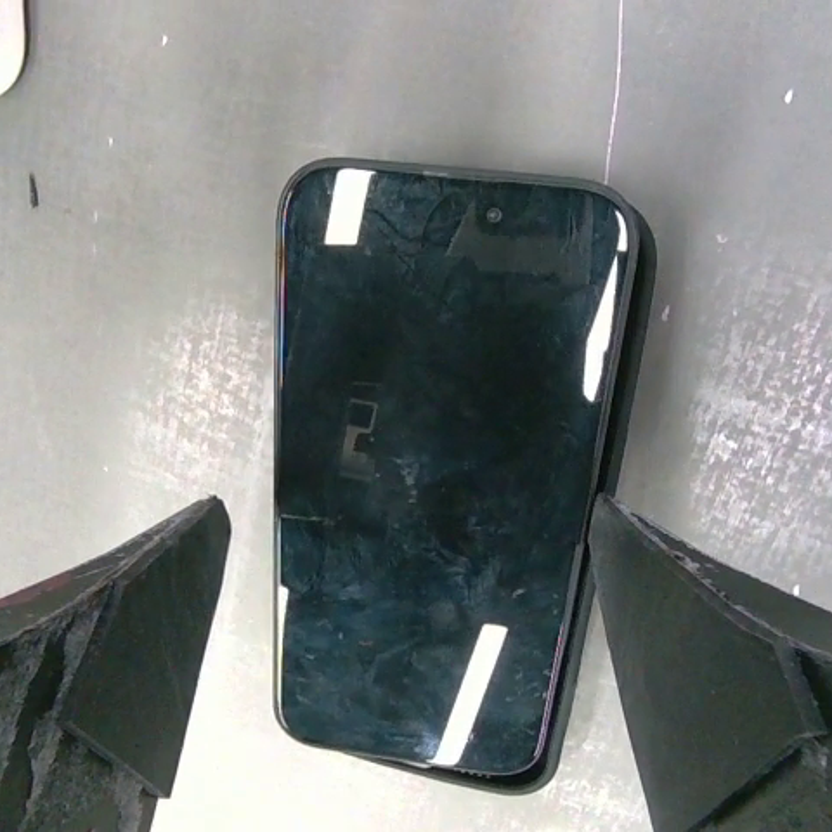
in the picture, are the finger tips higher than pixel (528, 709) Yes.
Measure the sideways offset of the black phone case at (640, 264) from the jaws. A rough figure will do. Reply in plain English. 5cm to the right to line up with the black phone case at (640, 264).
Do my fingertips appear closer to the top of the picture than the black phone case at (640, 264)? No.
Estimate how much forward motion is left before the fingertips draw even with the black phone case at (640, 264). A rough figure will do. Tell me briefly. Close to 4cm.
